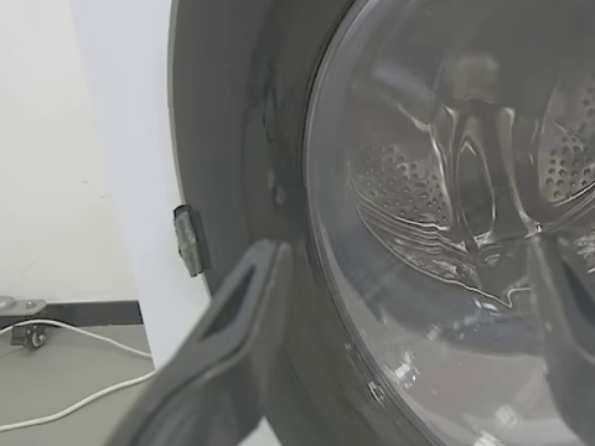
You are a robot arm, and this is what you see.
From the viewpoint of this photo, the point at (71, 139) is 1101 millimetres away.
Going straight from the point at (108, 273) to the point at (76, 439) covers 333 millimetres.
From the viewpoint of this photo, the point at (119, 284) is 1201 millimetres away.
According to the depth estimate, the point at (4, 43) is 1049 millimetres from the camera.
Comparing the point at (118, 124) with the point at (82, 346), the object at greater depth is the point at (82, 346).
